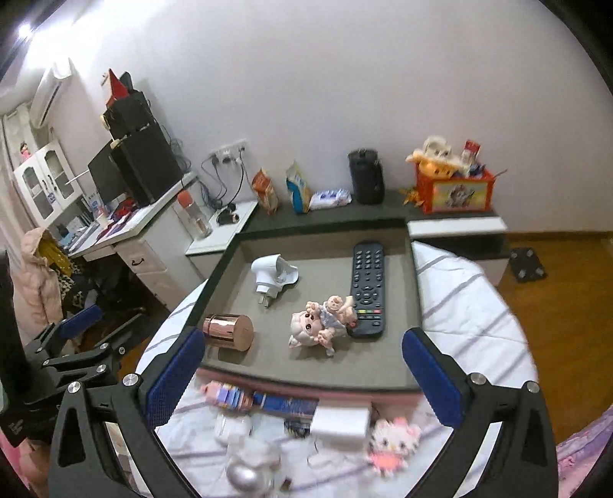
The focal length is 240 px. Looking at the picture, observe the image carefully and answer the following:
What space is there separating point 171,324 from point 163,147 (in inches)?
42.14

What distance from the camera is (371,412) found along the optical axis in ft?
0.585

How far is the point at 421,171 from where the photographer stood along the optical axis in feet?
2.562

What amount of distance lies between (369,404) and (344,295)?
0.509 ft

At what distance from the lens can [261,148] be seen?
1.053 meters

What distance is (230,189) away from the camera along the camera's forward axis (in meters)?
1.241

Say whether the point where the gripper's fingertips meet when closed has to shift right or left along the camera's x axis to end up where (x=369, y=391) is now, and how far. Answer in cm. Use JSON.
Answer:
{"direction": "right", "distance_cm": 5.5}

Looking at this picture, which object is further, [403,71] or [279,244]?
[403,71]

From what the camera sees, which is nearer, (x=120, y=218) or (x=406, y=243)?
(x=406, y=243)

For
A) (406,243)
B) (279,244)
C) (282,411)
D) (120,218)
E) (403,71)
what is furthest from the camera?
(120,218)

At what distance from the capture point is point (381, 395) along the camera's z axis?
0.551ft

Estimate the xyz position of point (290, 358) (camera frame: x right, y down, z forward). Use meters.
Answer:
(-0.014, 0.114, 0.264)

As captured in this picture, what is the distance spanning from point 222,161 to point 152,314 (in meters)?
1.251

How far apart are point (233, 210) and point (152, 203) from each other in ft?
1.469

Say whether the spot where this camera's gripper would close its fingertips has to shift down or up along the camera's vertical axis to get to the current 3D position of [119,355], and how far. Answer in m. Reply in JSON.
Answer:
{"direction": "down", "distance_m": 0.025}

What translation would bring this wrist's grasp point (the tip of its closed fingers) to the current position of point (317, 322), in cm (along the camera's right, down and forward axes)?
(1.5, 2.7, 11.9)

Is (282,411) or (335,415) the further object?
(282,411)

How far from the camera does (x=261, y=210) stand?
1.240m

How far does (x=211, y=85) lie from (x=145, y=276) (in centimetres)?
103.2

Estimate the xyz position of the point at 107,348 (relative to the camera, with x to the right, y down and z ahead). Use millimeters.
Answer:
(-129, 57, 109)

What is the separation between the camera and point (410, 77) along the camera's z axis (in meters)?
0.674

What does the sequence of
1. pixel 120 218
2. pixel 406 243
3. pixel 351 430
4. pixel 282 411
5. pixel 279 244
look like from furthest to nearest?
pixel 120 218 > pixel 279 244 > pixel 406 243 > pixel 282 411 > pixel 351 430

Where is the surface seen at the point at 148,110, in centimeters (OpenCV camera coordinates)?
(-79.7, -79.0, 83.5)

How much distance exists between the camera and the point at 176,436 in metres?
0.209

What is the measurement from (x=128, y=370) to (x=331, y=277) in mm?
1686

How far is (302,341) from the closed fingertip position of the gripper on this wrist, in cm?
13.0

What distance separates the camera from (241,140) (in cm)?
103.8
